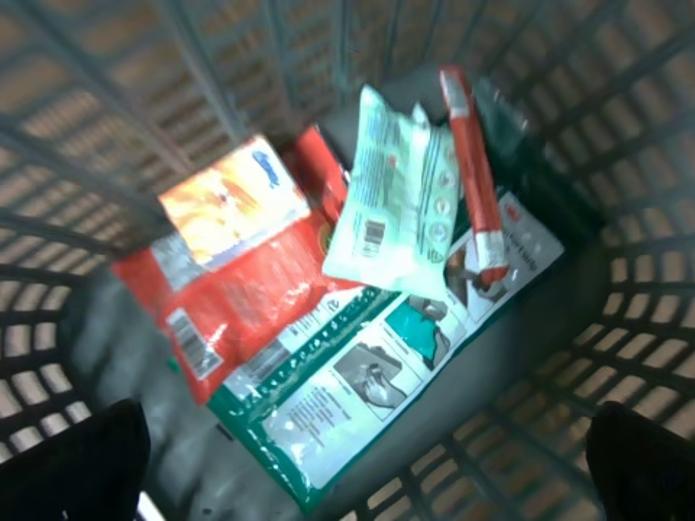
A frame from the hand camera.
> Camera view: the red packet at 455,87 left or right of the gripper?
I'd say right.
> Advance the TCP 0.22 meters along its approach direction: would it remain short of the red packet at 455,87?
yep
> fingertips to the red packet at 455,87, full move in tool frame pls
You'd move 0.065 meters to the right, 0.036 meters up and 0.281 meters forward.
